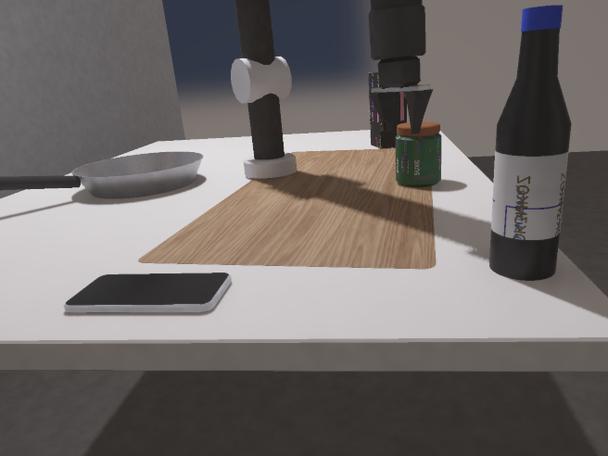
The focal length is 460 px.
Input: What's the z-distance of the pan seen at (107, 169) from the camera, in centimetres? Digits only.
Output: 97.5
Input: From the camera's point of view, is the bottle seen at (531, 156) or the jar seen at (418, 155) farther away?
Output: jar
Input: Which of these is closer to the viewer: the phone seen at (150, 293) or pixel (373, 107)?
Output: phone seen at (150, 293)
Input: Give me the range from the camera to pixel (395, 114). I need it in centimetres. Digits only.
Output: 109.1
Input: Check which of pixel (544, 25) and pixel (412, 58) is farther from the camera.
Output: pixel (412, 58)
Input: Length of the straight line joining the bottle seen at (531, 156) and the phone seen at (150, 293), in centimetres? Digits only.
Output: 36.1
